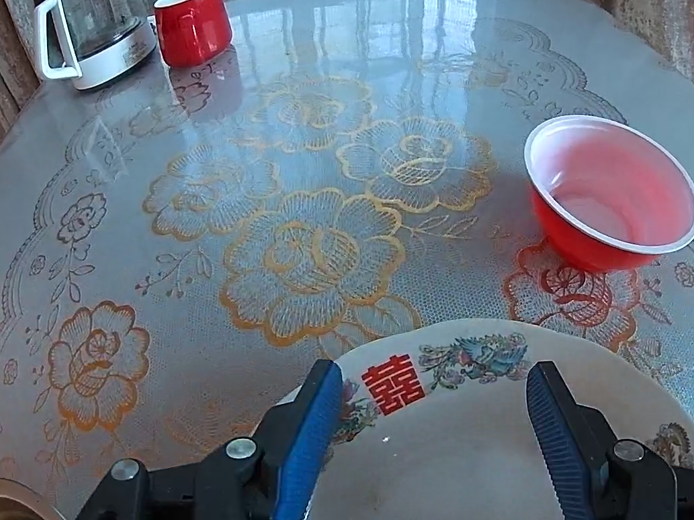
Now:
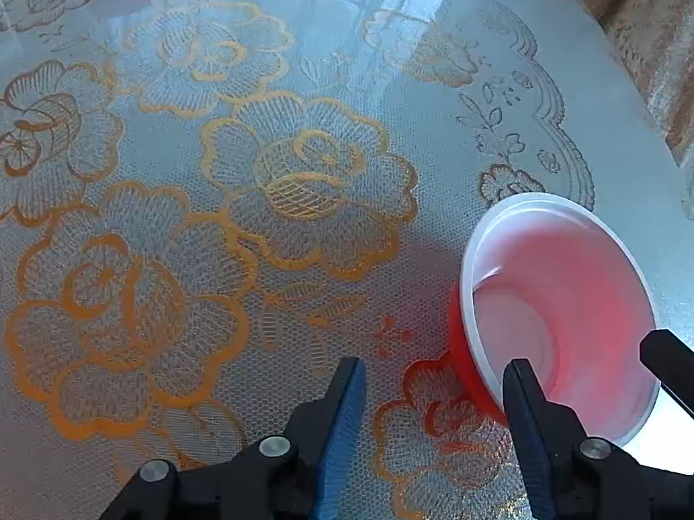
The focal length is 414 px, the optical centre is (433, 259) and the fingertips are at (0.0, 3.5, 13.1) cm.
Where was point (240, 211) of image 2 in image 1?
[379, 189]
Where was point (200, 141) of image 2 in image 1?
[336, 160]
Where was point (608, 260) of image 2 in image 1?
[636, 148]
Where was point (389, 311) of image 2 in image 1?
[496, 222]
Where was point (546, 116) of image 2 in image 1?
[572, 85]
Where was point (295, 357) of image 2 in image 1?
[440, 259]
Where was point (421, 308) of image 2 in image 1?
[517, 217]
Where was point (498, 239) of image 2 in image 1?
[548, 155]
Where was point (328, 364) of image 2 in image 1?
[464, 259]
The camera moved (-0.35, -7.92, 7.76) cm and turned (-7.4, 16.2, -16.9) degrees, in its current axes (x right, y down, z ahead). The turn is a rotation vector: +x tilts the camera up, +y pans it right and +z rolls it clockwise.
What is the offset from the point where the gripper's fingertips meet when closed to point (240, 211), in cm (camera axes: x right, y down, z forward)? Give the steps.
Same point in image 1: (379, 189)
Lens distortion: large, but it has little effect on this depth
With the camera's turn undone = (379, 189) rotated by (7.4, -16.2, 16.9) degrees = (284, 93)
Disparity in y = 93 - 211 = -118 px
Pixels from centre = 93 - 259 = -166 px
Depth = (focal length * move down - pixels from centre * move ahead) / disparity = (414 * (-7.92) - (-166) * 7.76) / (-118) = (-3278.88 - (-1288.16)) / (-118) = -1990.72 / (-118) = 16.9 cm
Right of the camera: about -8.6 cm
Down from the camera: about -2.1 cm
Offset = (right, down, depth) - fingertips = (-8.6, -2.1, 16.9) - (0.0, 3.5, 13.1) = (-8.6, -5.6, 3.8) cm
Between the fingers? no
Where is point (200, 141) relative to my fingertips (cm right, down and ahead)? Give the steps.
Same point in image 1: (336, 160)
Lens distortion: too large to triangulate
Estimated depth: about 17.4 cm
Right of the camera: about -11.4 cm
Down from the camera: about -5.8 cm
Offset = (right, down, depth) - fingertips = (-11.4, -5.8, 17.4) - (0.0, 3.5, 13.1) = (-11.4, -9.3, 4.3) cm
Between the fingers? no
